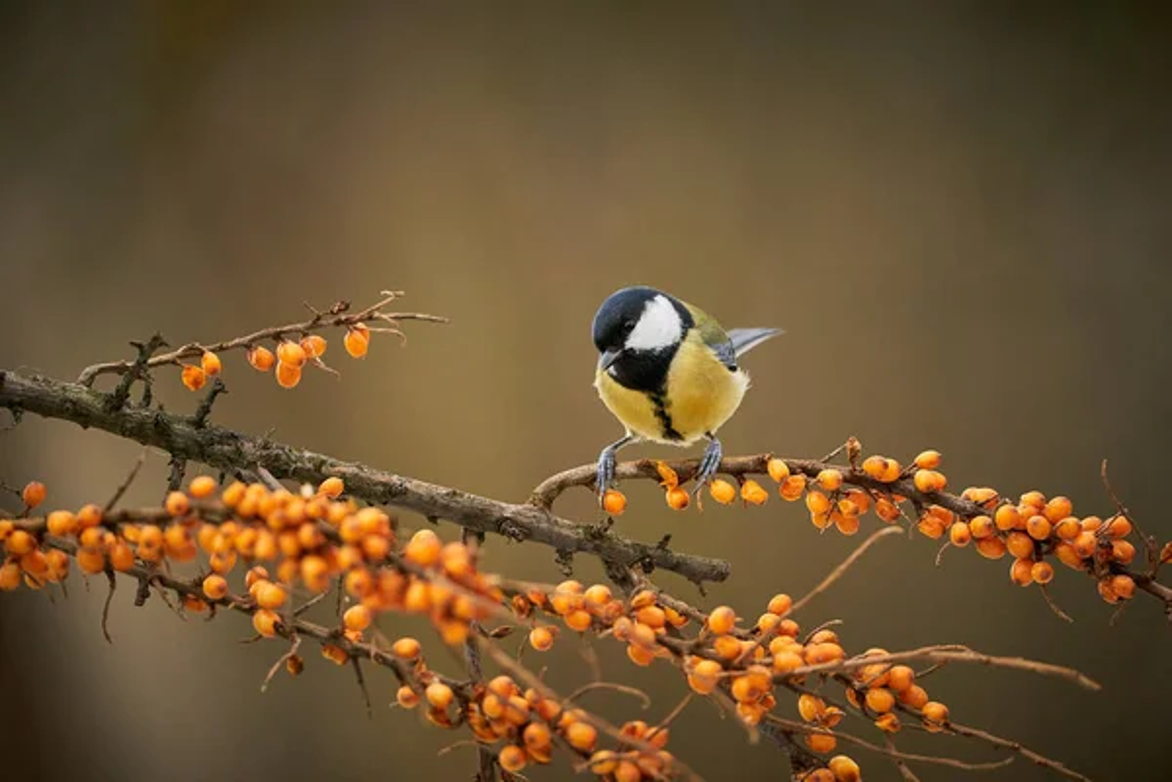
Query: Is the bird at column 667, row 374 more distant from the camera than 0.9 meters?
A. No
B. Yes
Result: A. No
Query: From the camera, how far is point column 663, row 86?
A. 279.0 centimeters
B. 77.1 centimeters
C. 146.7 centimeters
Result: B. 77.1 centimeters
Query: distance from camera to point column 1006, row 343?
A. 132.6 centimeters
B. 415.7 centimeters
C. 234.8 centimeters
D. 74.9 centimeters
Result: D. 74.9 centimeters
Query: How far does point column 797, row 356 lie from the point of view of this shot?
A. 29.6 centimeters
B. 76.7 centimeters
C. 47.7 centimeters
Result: B. 76.7 centimeters
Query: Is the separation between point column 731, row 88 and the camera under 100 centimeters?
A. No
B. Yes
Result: B. Yes
